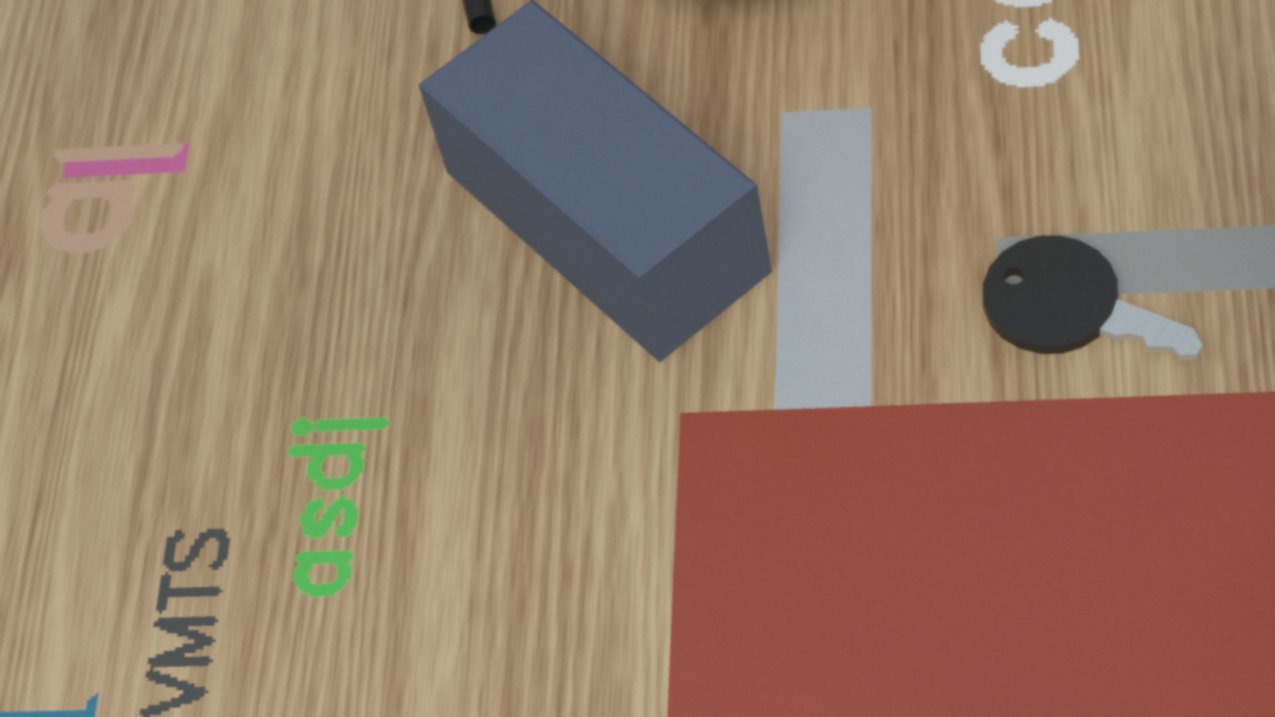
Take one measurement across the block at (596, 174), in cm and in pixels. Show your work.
Physical size: about 7.4 cm
Edge pixels: (461, 53), (737, 299)
Size in pixels = sqrt((737 - 461)^2 + (299 - 53)^2) = 370 px
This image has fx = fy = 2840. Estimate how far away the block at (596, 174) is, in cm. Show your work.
Distance = focal length * physical size / size in pixels = 2840 * 7.4 / 370 = 56.8 cm
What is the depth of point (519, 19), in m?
0.573
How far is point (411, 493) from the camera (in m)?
0.552
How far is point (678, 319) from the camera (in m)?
0.554
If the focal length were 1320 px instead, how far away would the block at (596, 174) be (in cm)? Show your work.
Distance = focal length * physical size / size in pixels = 1320 * 7.4 / 370 = 26.4 cm
